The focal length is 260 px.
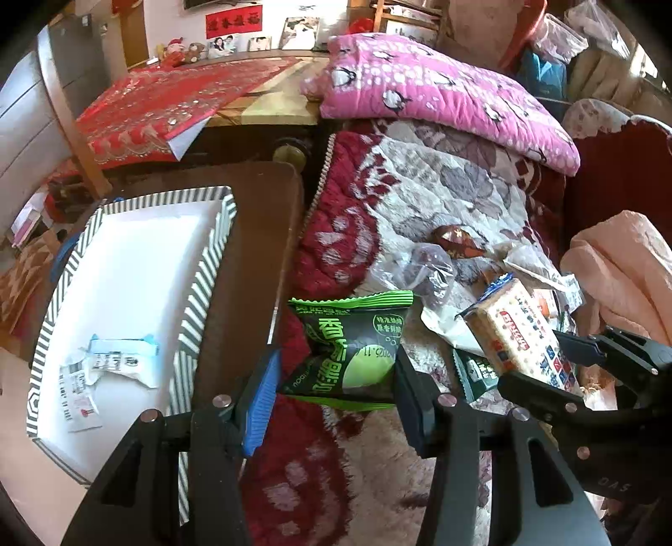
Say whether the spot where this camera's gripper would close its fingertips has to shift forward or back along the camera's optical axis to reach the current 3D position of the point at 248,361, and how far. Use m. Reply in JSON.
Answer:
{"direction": "forward", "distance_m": 0.067}

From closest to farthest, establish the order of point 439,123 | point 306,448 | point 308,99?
point 306,448 → point 439,123 → point 308,99

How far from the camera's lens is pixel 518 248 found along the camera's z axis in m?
0.227

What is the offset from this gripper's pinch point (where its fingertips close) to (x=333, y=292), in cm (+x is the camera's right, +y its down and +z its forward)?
(-0.1, -2.5, 12.3)

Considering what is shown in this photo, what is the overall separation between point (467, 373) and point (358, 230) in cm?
19.4

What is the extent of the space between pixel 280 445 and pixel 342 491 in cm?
6.4

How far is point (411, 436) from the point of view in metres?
0.073

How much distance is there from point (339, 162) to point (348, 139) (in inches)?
1.83

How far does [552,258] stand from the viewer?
1.120 feet

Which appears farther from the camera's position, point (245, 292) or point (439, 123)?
point (439, 123)

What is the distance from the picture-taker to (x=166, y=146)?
1.391ft

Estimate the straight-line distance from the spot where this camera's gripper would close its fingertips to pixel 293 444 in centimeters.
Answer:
11.5

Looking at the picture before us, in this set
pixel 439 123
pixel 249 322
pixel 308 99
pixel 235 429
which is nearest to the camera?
pixel 235 429

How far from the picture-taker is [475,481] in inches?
1.58

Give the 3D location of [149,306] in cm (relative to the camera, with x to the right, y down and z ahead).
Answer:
(-18.6, 2.4, 20.9)

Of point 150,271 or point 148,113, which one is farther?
point 148,113

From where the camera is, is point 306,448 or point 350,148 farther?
point 350,148

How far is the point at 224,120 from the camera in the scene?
435mm

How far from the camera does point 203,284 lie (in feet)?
0.664

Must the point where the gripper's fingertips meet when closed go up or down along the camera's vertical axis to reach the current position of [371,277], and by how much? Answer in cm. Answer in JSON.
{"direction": "up", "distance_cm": 4.0}

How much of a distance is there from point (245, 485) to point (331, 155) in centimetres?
43.2

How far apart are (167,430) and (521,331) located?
6.96 inches

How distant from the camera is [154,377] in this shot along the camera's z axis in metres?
0.170

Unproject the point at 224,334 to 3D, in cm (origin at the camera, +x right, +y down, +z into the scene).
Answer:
(-9.6, 4.5, 20.7)

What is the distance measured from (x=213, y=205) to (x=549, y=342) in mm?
340

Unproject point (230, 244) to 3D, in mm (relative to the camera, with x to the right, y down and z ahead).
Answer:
(-112, -41, 259)

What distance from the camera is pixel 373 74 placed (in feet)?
1.112
